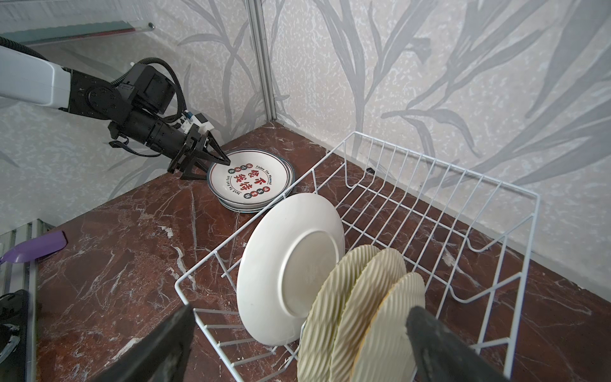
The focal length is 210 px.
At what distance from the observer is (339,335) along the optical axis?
0.632 feet

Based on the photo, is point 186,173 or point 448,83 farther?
point 186,173

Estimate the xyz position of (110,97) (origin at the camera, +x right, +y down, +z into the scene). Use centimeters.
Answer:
(-29.7, -14.0, 33.9)

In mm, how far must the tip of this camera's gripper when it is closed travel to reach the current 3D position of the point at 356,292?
134

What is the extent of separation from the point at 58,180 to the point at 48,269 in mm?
222

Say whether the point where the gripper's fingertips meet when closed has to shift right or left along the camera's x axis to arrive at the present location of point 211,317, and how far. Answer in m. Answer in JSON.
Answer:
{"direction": "left", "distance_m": 0.147}

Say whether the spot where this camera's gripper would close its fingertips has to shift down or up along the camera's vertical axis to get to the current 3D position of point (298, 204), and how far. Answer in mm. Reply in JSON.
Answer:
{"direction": "up", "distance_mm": 36}

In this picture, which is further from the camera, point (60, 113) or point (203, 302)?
point (60, 113)

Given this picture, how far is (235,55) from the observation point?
2.246ft

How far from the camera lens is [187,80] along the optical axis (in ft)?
2.077

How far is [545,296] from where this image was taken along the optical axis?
1.139 ft

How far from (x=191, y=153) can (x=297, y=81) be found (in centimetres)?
41.7

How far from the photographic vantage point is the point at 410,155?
20.38 inches

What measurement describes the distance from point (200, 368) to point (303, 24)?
71.8cm

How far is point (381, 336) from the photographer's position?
189 millimetres

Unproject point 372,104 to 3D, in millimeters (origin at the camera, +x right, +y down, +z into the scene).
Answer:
(182, -203, 531)

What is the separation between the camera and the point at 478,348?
294mm

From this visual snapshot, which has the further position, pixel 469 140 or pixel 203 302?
pixel 469 140

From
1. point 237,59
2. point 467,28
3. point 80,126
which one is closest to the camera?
point 467,28

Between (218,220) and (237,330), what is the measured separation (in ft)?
0.770

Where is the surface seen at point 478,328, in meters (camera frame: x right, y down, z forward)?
(0.273, 0.192, 0.324)

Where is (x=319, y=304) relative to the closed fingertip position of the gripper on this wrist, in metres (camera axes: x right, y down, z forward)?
(0.020, 0.050, 0.112)

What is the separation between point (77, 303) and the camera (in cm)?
39.3

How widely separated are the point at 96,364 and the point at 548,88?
77.4cm

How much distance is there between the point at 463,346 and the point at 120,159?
78.9 cm

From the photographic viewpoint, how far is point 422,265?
15.49 inches

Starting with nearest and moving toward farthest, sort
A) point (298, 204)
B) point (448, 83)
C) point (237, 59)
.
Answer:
1. point (298, 204)
2. point (448, 83)
3. point (237, 59)
